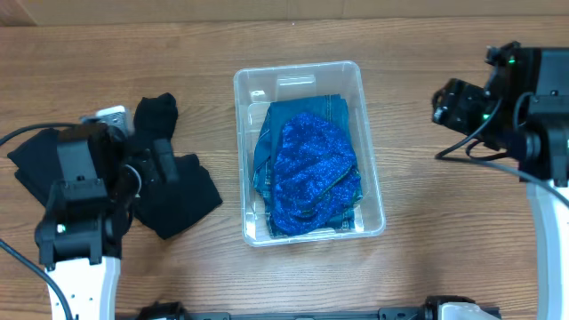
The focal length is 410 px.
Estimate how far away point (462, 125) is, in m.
0.570
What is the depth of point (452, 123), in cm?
56.7
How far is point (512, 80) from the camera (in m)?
0.468
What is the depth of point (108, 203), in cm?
45.7
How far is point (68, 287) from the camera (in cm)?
41.5
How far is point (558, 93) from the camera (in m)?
0.436
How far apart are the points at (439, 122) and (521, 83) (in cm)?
14.5
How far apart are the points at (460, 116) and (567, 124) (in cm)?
17.0
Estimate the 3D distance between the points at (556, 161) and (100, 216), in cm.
46.6
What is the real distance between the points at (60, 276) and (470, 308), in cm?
57.9
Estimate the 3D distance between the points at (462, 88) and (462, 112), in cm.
3.3
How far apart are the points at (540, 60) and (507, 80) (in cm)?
5.1
